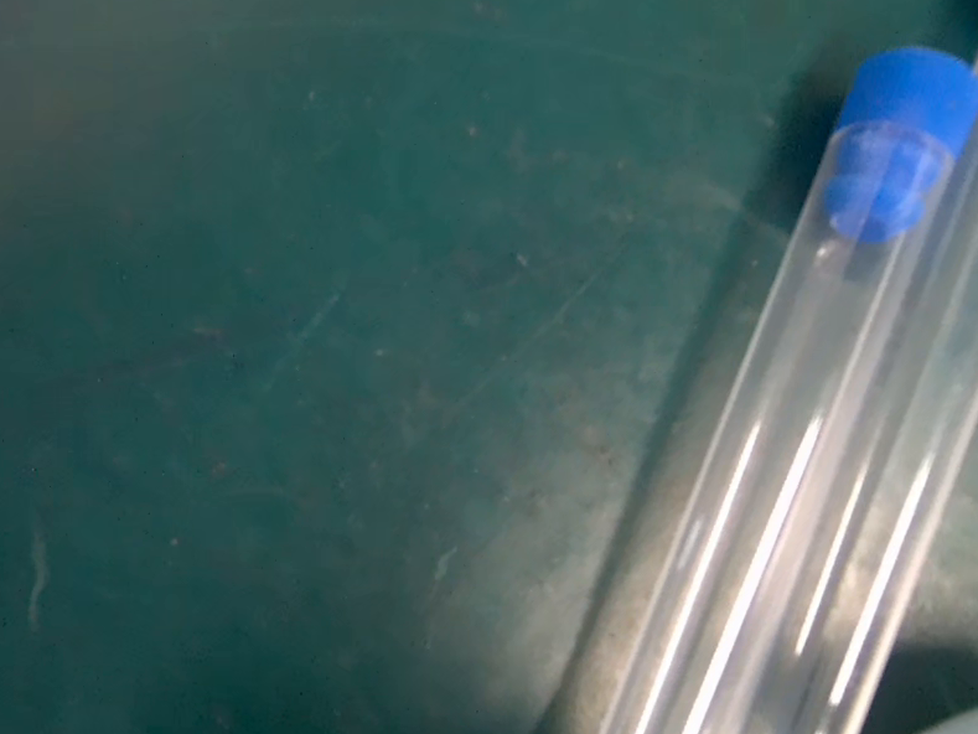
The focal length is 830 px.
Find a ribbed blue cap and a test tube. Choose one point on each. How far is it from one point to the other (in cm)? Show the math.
Ribbed blue cap: at (914, 103), depth ≈ 10.4 cm
Test tube: at (855, 403), depth ≈ 11.4 cm
Offset in the image plane ≈ 3.5 cm
Depth offset = 11.4 - 10.4 = 1.0 cm
Total distance = sqrt(offset in the image plane^2 + depth offset^2) = sqrt(3.5^2 + 1.0^2) = 3.6 cm
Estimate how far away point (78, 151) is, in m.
0.105
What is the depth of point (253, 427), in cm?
10.6
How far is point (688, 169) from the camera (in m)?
0.113
